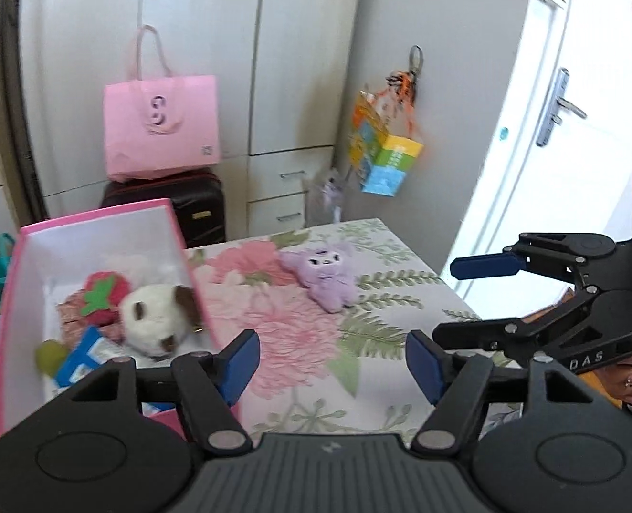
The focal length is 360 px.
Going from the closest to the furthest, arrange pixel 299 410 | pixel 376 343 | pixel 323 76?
1. pixel 299 410
2. pixel 376 343
3. pixel 323 76

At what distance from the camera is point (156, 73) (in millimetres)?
835

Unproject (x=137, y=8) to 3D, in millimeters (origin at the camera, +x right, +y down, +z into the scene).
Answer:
(-482, -656, 684)

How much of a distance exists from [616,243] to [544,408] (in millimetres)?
225

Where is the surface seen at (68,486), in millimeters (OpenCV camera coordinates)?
(-44, 40, 41)

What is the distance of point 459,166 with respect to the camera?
809 millimetres

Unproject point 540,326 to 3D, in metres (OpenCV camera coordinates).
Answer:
(0.117, 0.037, 0.158)

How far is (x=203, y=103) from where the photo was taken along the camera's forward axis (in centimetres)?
86.5

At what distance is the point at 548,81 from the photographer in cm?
63.5

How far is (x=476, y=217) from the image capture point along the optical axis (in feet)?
2.77

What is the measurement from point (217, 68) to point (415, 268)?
2.679 ft

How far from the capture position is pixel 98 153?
0.88 meters

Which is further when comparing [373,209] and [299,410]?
[373,209]

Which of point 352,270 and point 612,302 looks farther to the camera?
point 352,270

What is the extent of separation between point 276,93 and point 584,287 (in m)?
1.09

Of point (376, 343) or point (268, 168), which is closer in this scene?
point (376, 343)

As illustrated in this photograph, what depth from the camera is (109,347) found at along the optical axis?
311 mm

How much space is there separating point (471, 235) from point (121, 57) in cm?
106.6

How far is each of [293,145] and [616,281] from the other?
1174 mm

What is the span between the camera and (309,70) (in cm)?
107.3

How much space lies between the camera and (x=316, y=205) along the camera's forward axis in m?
1.37

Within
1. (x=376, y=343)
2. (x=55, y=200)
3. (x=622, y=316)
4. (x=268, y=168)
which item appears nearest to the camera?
(x=622, y=316)

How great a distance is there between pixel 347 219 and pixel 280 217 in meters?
0.27
